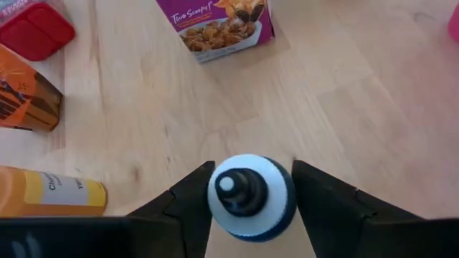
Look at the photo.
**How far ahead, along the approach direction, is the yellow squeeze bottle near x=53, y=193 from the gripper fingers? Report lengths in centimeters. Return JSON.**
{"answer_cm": 2.7}

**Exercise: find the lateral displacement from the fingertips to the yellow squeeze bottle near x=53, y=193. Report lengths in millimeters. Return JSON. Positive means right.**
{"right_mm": -124}

